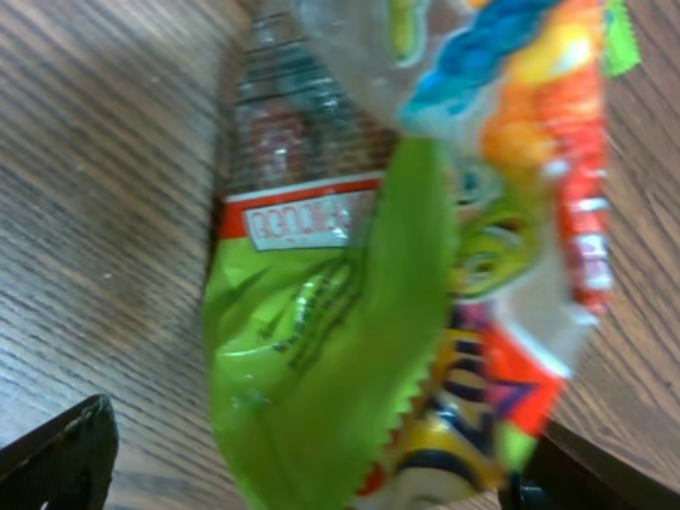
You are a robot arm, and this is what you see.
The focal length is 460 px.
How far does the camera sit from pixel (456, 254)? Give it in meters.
0.069
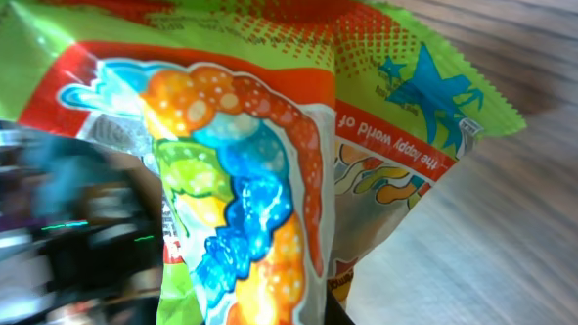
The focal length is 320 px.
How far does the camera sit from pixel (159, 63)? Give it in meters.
0.059
